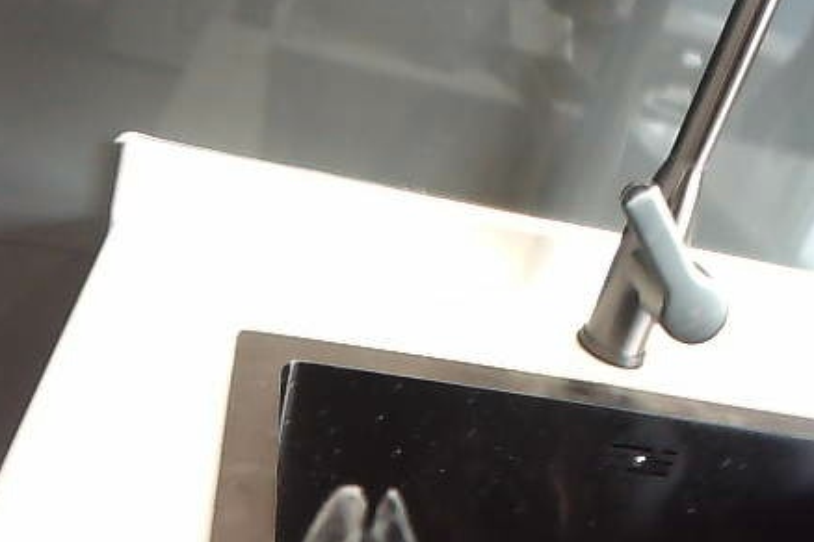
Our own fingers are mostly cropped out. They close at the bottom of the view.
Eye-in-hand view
**how far is the faucet in front of gripper along the direction its pointing
Roughly is fine.**
Roughly 34 centimeters

**Is the faucet to the gripper's left or to its right?**
Right

